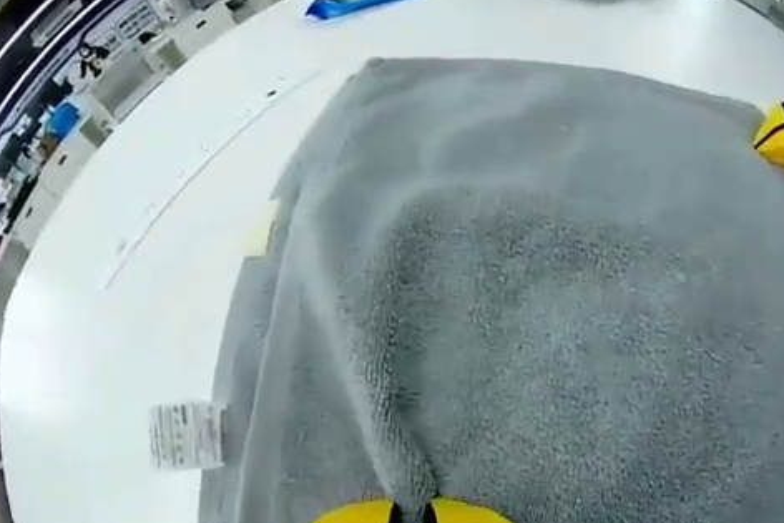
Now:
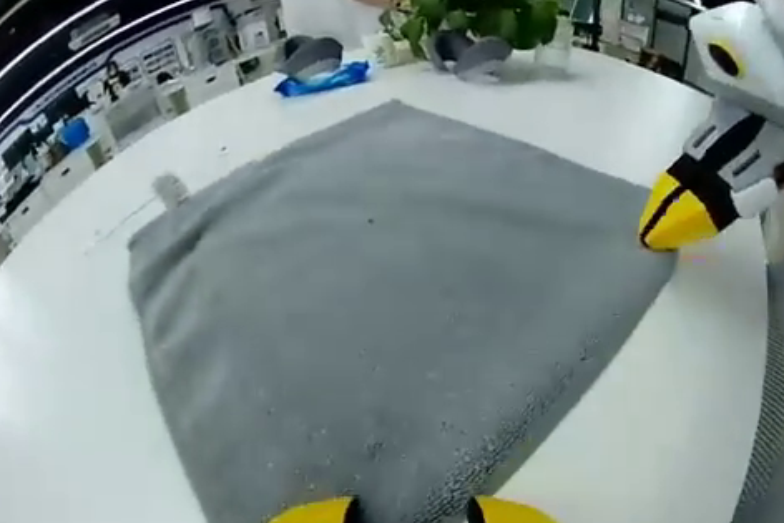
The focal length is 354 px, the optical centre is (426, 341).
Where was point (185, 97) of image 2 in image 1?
[176, 48]
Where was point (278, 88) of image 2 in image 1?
[310, 11]
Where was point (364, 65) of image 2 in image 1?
out of view
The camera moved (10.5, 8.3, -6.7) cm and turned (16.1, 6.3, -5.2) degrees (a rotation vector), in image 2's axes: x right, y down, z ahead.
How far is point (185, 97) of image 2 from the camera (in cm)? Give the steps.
Match in image 1: (176, 48)
Lens distortion: too large to triangulate
Estimated depth ≈ 153.9 cm
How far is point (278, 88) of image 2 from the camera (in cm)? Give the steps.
Match in image 1: (310, 11)
Lens distortion: too large to triangulate
Estimated depth ≈ 48.5 cm
